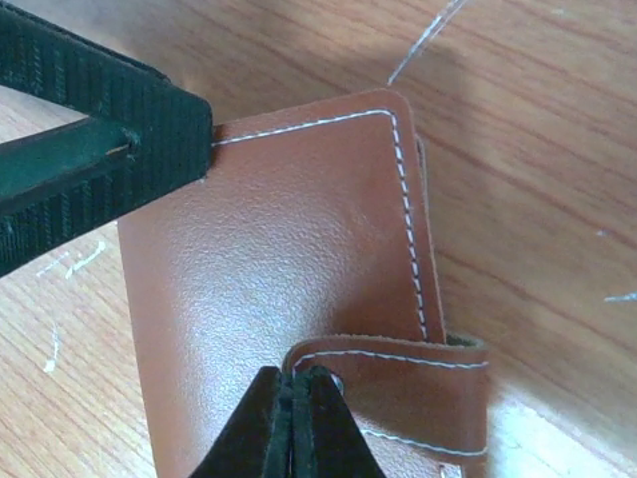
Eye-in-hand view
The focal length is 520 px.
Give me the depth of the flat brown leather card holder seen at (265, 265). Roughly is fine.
10 cm.

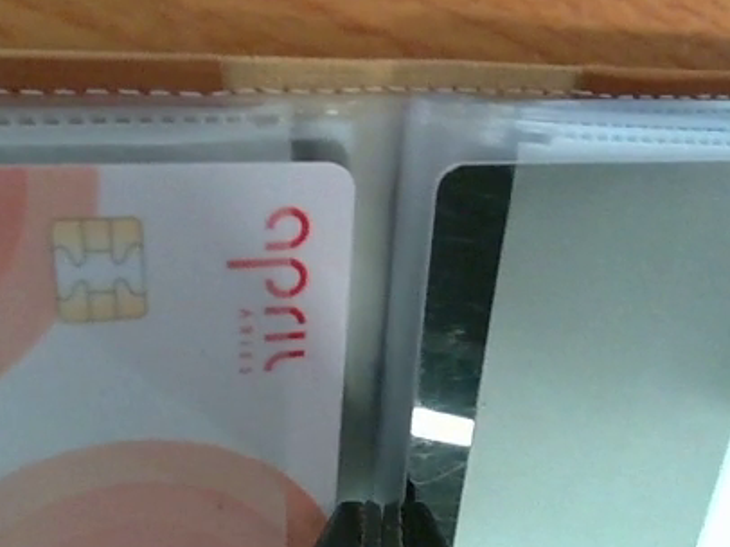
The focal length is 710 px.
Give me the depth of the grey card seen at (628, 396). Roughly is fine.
10 cm.

